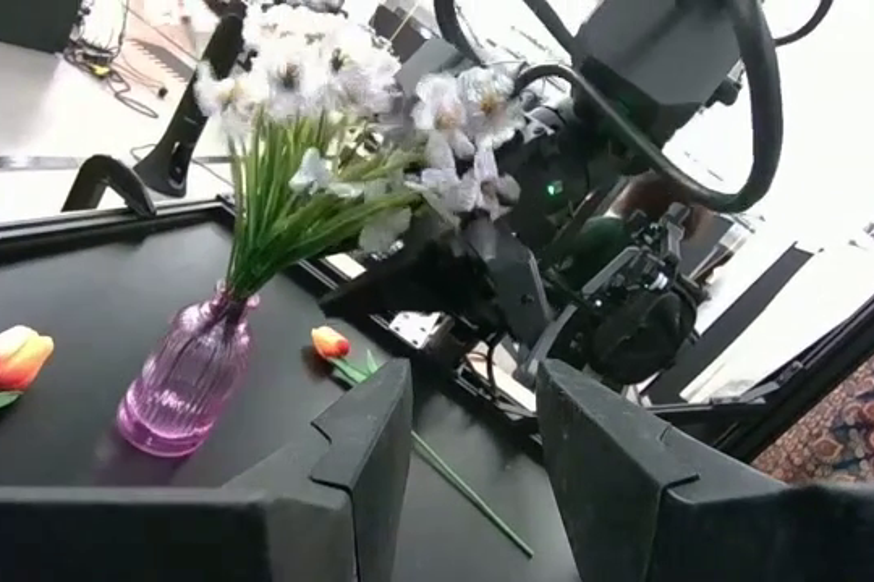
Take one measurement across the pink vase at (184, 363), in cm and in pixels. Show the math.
True size ≈ 5.6 cm
Endpoints: (156, 347), (231, 392)
Apparent size = √((231 - 156)² + (392 - 347)²) = 87 px
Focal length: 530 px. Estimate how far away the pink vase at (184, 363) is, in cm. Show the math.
Depth = focal length · true size / apparent size = 530 · 5.6 / 87 = 34.1 cm
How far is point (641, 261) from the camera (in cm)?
183.8
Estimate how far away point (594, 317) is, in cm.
203.4
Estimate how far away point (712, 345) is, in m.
3.56
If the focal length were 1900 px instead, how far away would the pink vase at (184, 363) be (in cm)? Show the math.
Depth = focal length · true size / apparent size = 1900 · 5.6 / 87 = 122.3 cm
